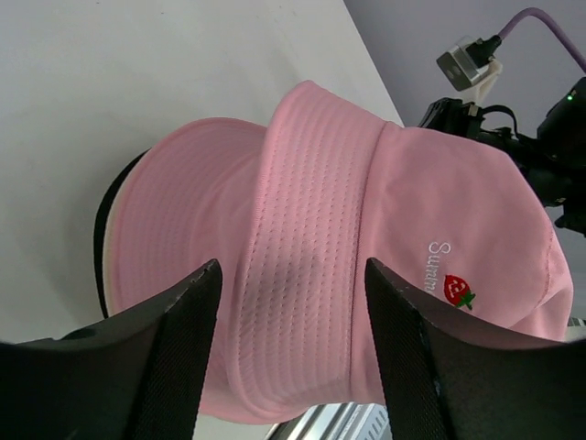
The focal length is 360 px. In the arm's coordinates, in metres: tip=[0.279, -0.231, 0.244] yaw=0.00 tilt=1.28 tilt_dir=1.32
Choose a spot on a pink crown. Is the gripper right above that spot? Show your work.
Pink crown: at (311, 276)
Going straight down, the gripper lands at: (271, 267)
Error right in the image ≈ 0.018 m
Error up in the image ≈ -0.003 m
Image right, in the arm's axes = (cos(yaw), sin(yaw)) = (cos(0.00), sin(0.00)) = (1.000, 0.000)
Image up, in the arm's axes = (-sin(yaw), cos(yaw)) = (0.000, 1.000)
Move = error right × image right + error up × image up = 0.018 × (1.000, 0.000) + (-0.003) × (0.000, 1.000) = (0.018, -0.003) m
New position = tip + move = (0.279, -0.231) + (0.018, -0.003) = (0.297, -0.234) m
Distance to move = √(0.018² + (-0.003)²) = 0.018 m
Lined up (within 0.02 m)? 0.018 < 0.02, so yes
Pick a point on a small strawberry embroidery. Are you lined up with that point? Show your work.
Small strawberry embroidery: at (457, 290)
Going straight down, the gripper lands at: (271, 267)
Error right in the image ≈ 0.075 m
Error up in the image ≈ -0.009 m
Image right, in the arm's axes = (cos(yaw), sin(yaw)) = (cos(0.00), sin(0.00)) = (1.000, 0.000)
Image up, in the arm's axes = (-sin(yaw), cos(yaw)) = (0.000, 1.000)
Move = error right × image right + error up × image up = 0.075 × (1.000, 0.000) + (-0.009) × (0.000, 1.000) = (0.075, -0.009) m
New position = tip + move = (0.279, -0.231) + (0.075, -0.009) = (0.354, -0.240) m
Distance to move = √(0.075² + (-0.009)²) = 0.076 m
Lined up (within 0.02 m)? 0.076 ≥ 0.02, so no
